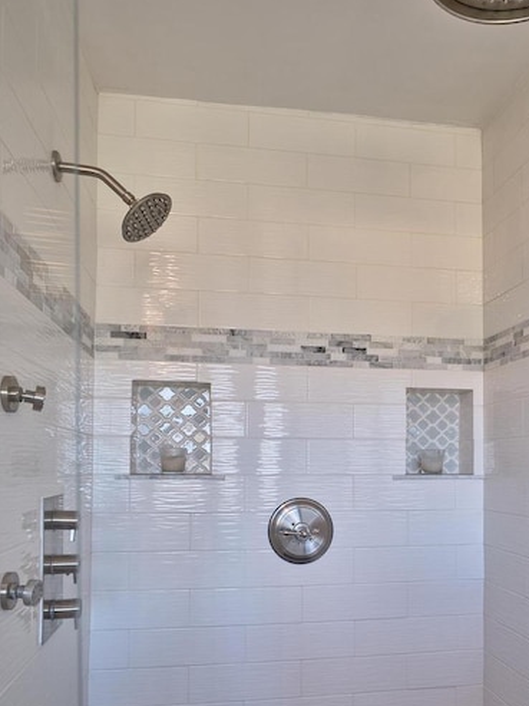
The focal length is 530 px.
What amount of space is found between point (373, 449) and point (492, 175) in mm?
964

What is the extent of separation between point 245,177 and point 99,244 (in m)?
0.49

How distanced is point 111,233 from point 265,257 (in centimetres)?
46

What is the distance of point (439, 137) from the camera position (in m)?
1.86

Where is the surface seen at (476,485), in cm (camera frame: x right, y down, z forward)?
(70, 44, 162)

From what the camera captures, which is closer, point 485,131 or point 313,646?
point 313,646

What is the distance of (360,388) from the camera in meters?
1.67

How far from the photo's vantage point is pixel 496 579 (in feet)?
4.84

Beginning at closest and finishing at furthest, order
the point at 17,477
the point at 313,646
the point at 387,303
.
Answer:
the point at 17,477 < the point at 313,646 < the point at 387,303

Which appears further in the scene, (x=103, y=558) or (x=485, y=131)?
(x=485, y=131)

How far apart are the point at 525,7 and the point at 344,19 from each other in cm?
93

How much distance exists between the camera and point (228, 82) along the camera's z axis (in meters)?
1.74

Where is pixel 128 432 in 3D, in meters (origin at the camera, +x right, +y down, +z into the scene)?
(-0.40, 0.25, 1.59)

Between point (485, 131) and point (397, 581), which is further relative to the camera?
point (485, 131)

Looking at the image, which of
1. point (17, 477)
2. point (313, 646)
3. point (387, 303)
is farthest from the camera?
point (387, 303)

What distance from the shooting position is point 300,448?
5.26ft

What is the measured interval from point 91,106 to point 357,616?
171 cm

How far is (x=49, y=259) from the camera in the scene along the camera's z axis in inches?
48.3

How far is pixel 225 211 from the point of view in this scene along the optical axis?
175cm

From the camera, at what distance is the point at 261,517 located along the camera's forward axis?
60.7 inches

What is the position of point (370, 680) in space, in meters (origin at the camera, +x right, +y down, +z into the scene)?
(0.33, 1.02, 1.45)

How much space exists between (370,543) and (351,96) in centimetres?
137

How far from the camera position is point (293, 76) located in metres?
1.70
